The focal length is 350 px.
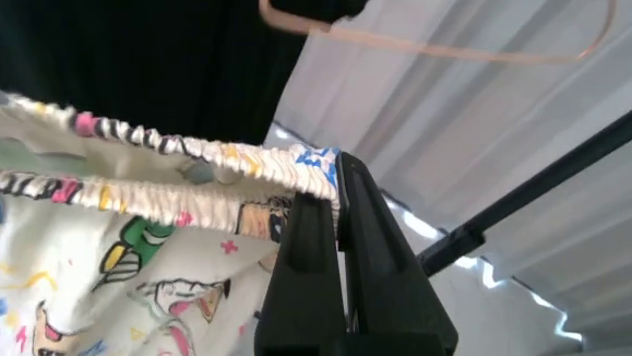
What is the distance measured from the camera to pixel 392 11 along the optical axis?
965mm

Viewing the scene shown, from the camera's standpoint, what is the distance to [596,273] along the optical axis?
1.23 meters

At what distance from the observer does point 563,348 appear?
52.37 inches

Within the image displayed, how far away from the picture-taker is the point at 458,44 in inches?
37.58

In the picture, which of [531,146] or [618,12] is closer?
[618,12]

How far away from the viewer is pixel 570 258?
4.152 feet

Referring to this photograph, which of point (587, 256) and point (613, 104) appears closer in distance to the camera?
point (613, 104)

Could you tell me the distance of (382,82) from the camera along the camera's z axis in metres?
1.12

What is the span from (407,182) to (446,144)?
0.24 metres

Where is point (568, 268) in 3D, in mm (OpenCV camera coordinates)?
(909, 325, 1299)

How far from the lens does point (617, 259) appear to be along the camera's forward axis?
1.15 meters

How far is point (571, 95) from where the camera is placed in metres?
0.94

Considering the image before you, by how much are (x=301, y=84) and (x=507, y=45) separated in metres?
0.65

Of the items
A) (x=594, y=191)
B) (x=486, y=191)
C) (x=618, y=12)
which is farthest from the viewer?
(x=486, y=191)

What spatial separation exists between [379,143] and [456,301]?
659mm

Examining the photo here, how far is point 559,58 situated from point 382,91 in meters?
0.47

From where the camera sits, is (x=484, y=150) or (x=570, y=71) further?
(x=484, y=150)

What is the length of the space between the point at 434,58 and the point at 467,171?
438 millimetres

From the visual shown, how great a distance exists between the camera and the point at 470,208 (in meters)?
1.36

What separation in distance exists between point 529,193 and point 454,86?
2.376 ft

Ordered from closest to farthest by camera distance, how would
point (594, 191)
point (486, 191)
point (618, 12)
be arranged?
1. point (618, 12)
2. point (594, 191)
3. point (486, 191)

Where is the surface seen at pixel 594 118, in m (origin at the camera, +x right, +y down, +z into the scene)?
(0.736, -0.158, 0.949)

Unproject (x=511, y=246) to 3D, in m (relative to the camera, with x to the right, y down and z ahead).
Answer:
(0.750, 0.262, 1.380)
